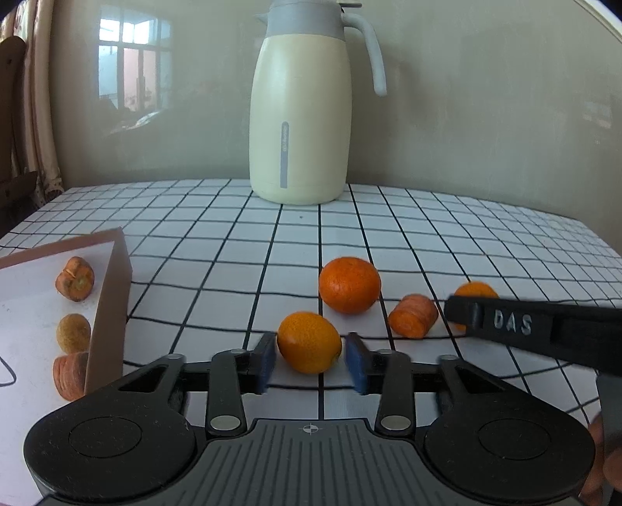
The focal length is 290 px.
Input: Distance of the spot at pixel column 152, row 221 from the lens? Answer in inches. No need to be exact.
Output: 12
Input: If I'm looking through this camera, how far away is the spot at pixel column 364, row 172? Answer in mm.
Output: 462
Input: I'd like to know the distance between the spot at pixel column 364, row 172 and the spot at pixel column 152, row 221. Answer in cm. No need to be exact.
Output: 34
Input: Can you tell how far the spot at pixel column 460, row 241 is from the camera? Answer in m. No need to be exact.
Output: 0.31
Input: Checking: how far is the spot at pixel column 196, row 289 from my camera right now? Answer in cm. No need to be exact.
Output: 22
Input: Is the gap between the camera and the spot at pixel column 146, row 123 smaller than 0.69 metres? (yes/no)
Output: yes
